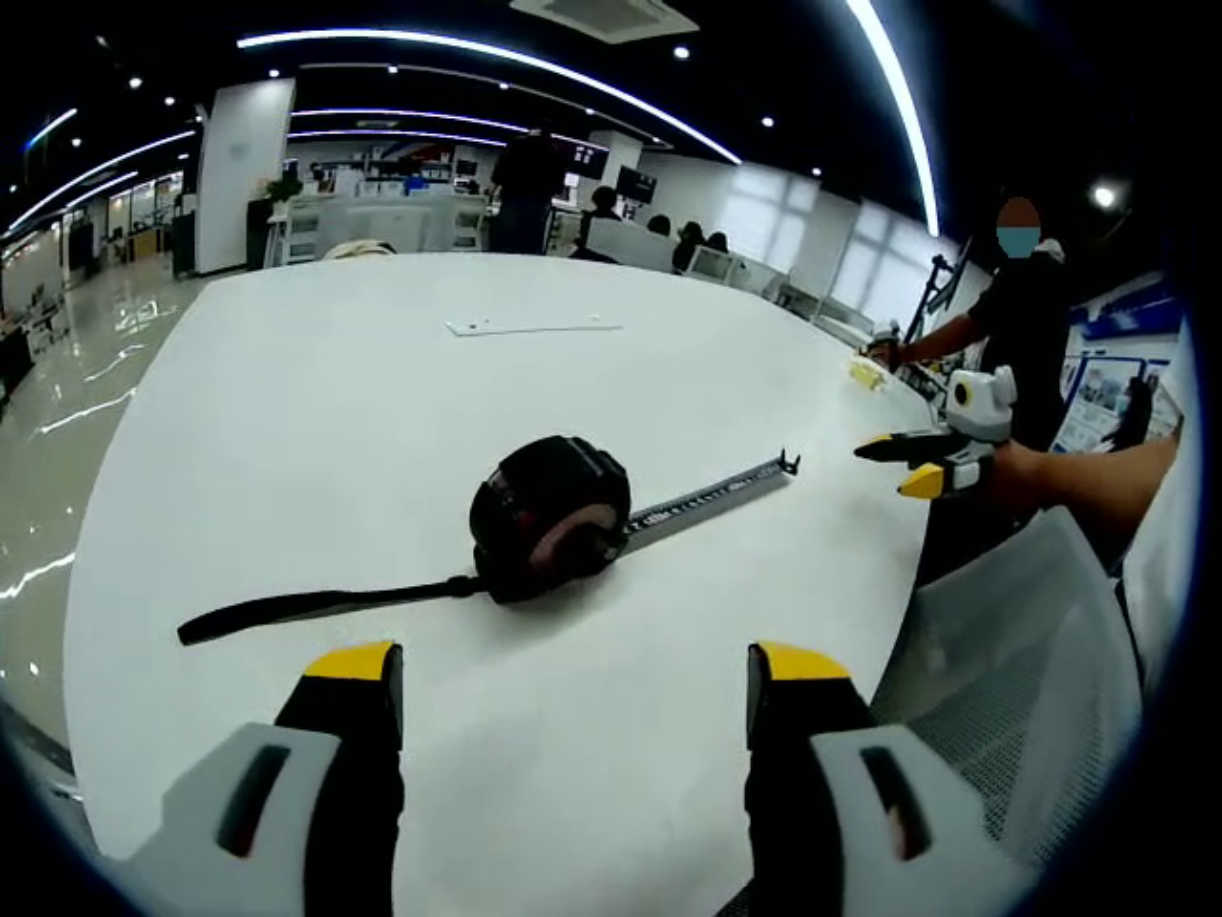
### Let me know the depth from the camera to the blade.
The depth of the blade is 32.8 cm.

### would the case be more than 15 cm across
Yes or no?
no

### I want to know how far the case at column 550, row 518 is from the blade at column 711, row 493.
Measured in 3D, the distance from the case to the blade is 18.9 cm.

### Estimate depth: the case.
The estimated depth of the case from the camera is 18.0 cm.

